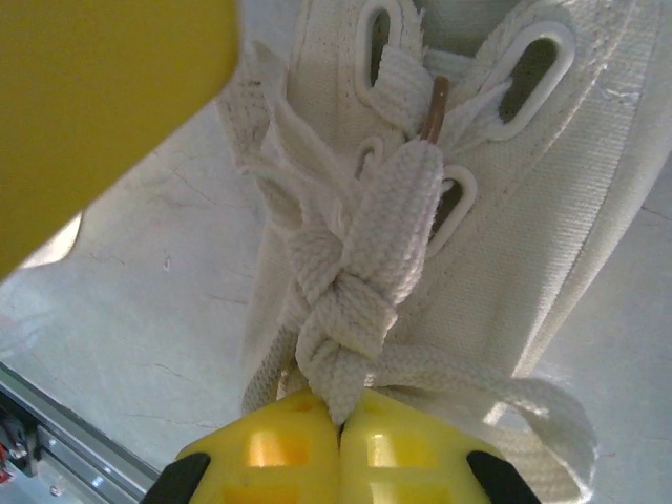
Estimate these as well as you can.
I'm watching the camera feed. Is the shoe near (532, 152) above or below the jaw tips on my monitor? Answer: above
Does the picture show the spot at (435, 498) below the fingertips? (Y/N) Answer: Y
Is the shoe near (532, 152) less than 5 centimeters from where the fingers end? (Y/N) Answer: N
